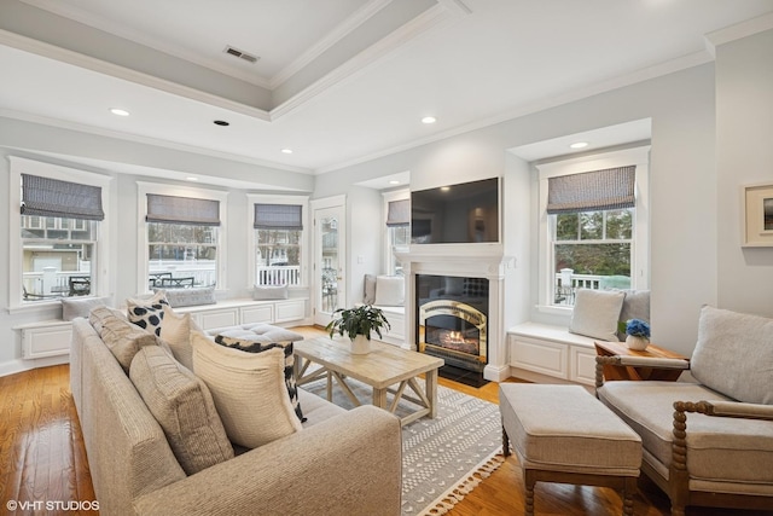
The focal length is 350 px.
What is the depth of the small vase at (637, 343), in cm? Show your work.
Endpoints: (625, 341), (649, 344)
Real size ≈ 17.1 cm
Size in pixels = sqrt((649 - 625)^2 + (344 - 341)^2) = 24 px
Distance = focal length * real size / size in pixels = 350 * 17.1 / 24 = 249.4 cm
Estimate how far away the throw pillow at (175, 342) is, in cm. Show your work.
Endpoints: (188, 313), (187, 368)
Real size ≈ 33.5 cm
Size in pixels = sqrt((188 - 187)^2 + (368 - 313)^2) = 55 px
Distance = focal length * real size / size in pixels = 350 * 33.5 / 55 = 213.2 cm
